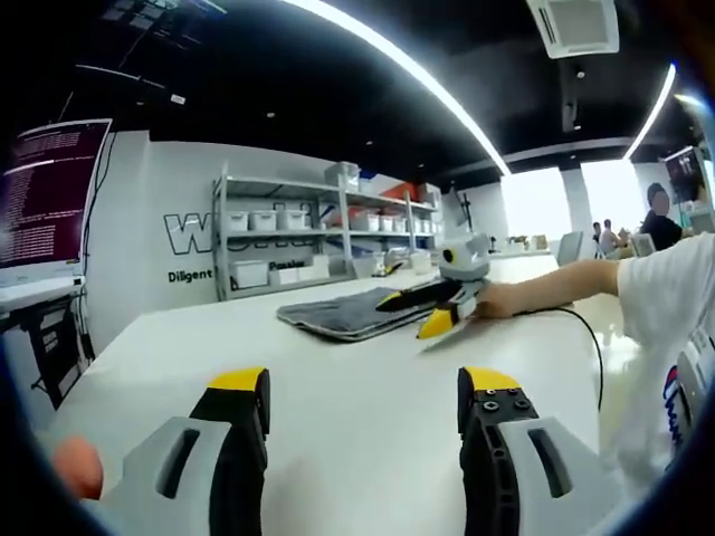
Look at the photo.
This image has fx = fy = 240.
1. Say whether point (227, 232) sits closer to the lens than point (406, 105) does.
yes
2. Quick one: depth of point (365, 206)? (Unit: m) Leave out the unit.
4.04
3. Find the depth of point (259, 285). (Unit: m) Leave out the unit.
2.38
